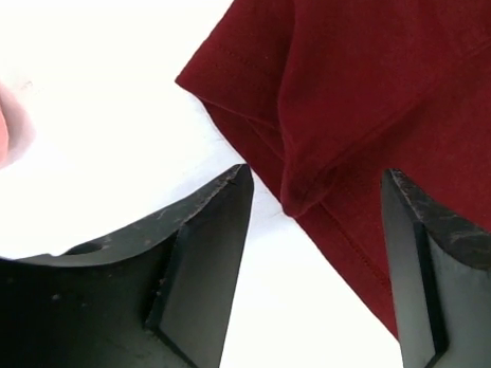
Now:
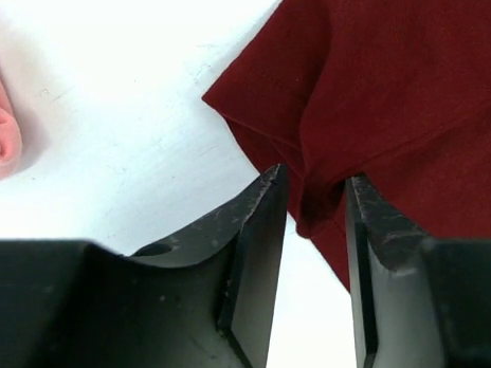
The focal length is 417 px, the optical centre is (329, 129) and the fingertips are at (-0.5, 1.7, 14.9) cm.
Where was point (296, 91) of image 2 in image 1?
[266, 69]
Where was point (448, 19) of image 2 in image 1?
out of view
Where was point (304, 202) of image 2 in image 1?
[293, 186]
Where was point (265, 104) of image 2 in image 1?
[238, 83]
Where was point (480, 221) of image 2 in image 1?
[464, 193]
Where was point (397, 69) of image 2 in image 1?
[368, 41]
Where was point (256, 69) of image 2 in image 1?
[225, 48]
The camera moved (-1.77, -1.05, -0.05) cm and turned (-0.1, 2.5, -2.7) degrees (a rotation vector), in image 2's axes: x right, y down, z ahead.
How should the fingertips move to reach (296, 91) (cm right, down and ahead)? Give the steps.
Match in image 1: (266, 69)
Lens distortion: small
With the camera's turn undone = (266, 69) rotated by (0.1, -2.5, 2.7) degrees = (250, 64)
Disparity in x = 250 - 296 = -46 px
Pixels from centre = 250 - 329 = -79 px
Depth = (focal length * move right - pixels from centre * move ahead) / disparity = (417 * (-1.77) - (-79) * (-0.05)) / (-46) = (-738.09 - 3.95) / (-46) = -742.04 / (-46) = 16.1 cm
Right of the camera = (x - centre x) * depth / focal length = (296 - 329) * 16.1 / 417 = -1.3 cm
Down from the camera = (y - centre y) * depth / focal length = (91 - 129) * 16.1 / 417 = -1.5 cm
Offset = (right, down, depth) - fingertips = (-1.3, -1.5, 16.1) - (-0.5, 1.7, 14.9) = (-0.8, -3.2, 1.2) cm
Between the fingers? no
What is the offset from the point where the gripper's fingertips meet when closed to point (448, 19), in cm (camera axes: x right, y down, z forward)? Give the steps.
Match in image 1: out of view, so can't triangulate
Depth by eye ~ 15.4 cm
Right of the camera = (x - centre x) * depth / focal length = (448 - 329) * 15.4 / 417 = 4.4 cm
Down from the camera = (y - centre y) * depth / focal length = (19 - 129) * 15.4 / 417 = -4.1 cm
Offset = (right, down, depth) - fingertips = (4.4, -4.1, 15.4) - (-0.5, 1.7, 14.9) = (4.9, -5.8, 0.5) cm
Between the fingers? no
